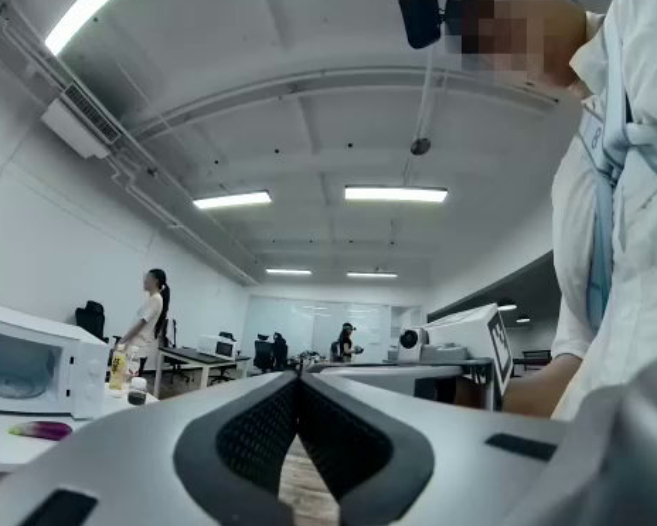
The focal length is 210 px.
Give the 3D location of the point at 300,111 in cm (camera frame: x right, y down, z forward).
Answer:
(-26.5, -172.2, 213.5)

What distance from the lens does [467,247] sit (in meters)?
4.320

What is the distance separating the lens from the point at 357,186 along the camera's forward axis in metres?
2.325

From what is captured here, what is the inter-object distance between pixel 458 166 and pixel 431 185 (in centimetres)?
52.9

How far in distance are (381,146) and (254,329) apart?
5.286 m

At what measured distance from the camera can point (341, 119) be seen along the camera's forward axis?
2.379 meters

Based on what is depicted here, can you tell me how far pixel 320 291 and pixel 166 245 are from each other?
3.978m

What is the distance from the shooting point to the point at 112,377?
0.573 meters

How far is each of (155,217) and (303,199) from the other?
9.184ft

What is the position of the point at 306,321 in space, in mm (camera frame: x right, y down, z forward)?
(-575, 1574, 5608)

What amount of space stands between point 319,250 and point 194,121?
159.98 inches

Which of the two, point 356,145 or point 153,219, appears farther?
point 153,219

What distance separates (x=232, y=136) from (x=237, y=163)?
0.534m

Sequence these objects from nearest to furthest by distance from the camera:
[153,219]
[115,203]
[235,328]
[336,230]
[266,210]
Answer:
1. [115,203]
2. [153,219]
3. [266,210]
4. [336,230]
5. [235,328]

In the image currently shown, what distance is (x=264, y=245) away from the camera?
5783mm

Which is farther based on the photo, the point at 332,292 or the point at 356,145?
the point at 332,292

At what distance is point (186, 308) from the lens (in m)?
3.816

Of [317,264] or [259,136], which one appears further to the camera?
[317,264]

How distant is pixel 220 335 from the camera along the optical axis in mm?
4308

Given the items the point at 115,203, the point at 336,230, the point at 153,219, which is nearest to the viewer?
the point at 115,203

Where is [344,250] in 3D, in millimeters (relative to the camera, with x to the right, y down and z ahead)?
(426, -333, 5563)

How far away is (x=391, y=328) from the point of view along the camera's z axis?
5.592 metres

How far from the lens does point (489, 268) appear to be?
11.896 feet
